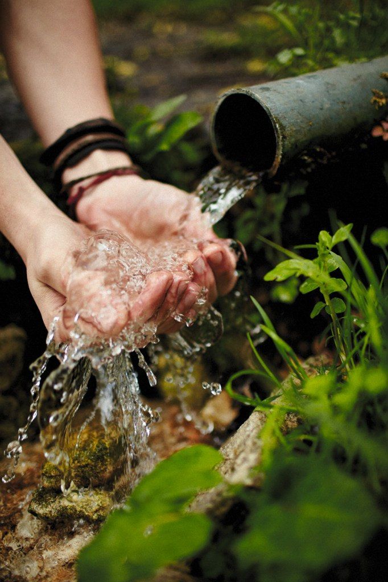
Which is farther from the spot the photo was taken from, the point at (x=323, y=495) or the point at (x=1, y=182)?
The point at (x=1, y=182) lies farther out.
Which object, the point at (x=310, y=145) or the red string bracelet near (x=95, y=182), has more distance to the camera?
The red string bracelet near (x=95, y=182) is further.
the depth at the black cord bracelet near (x=78, y=134)?
The black cord bracelet near (x=78, y=134) sits about 37.6 centimetres away.
the depth at the point at (x=1, y=303)?
The point at (x=1, y=303) sits about 36.6 centimetres away.
dist the red string bracelet near (x=95, y=182) to the black cord bracelet near (x=78, y=134)?
Looks like 4.4 centimetres.
